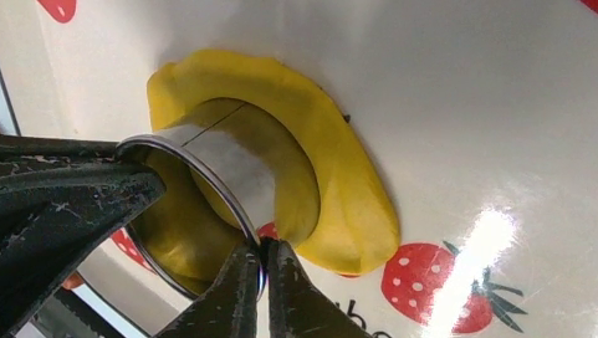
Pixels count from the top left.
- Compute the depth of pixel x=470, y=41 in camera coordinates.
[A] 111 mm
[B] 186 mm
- A
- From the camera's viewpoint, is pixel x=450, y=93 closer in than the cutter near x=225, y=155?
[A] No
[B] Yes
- B
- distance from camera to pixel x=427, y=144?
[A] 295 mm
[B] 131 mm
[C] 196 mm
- B
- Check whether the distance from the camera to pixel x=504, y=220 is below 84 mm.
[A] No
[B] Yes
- A
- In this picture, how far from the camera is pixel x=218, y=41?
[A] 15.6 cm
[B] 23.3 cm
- A
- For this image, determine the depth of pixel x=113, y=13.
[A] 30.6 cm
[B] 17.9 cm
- B
